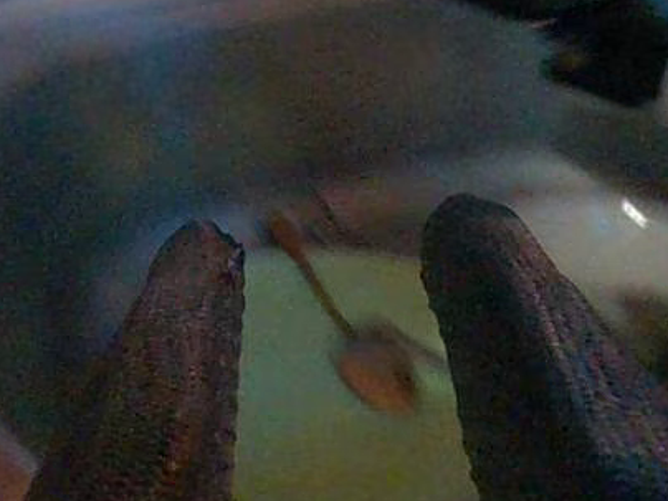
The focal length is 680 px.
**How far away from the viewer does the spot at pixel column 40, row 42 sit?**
approx. 0.377 meters

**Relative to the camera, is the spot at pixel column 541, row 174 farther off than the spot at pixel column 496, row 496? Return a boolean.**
true

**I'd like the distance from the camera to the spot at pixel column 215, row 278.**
approx. 0.084 meters

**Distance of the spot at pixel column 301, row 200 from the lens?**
approx. 0.508 meters

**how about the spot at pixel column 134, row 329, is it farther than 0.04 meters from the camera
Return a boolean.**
true

